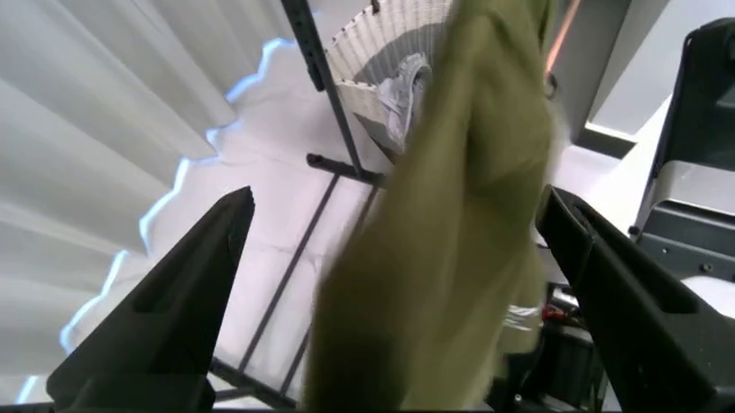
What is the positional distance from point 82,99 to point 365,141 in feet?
2.661

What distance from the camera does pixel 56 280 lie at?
110.0 centimetres

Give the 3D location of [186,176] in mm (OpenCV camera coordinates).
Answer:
(-659, -125, 1383)

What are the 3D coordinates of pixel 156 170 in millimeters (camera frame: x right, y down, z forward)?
(-711, -135, 1275)

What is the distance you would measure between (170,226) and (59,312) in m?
0.407

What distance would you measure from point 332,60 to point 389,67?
0.764 ft

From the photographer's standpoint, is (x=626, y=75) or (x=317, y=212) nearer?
(x=626, y=75)

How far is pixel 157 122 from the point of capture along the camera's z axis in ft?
3.884

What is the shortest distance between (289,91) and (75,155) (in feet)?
2.439

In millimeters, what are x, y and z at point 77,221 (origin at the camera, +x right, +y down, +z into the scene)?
(-833, 35, 1077)

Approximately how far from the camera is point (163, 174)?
130.7 centimetres

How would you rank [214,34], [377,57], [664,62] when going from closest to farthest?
[664,62], [377,57], [214,34]

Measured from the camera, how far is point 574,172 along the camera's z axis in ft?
3.777

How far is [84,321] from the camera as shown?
1.215 m

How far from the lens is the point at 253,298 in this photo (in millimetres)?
1160

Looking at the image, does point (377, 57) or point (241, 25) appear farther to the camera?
point (241, 25)

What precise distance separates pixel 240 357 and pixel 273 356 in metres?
0.103

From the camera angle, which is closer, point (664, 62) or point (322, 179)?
point (664, 62)

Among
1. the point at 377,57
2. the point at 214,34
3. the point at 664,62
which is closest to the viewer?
the point at 664,62

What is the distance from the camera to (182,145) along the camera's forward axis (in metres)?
1.313

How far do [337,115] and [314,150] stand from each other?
1.299ft

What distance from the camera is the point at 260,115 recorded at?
1444 mm

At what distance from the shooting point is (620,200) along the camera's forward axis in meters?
1.095
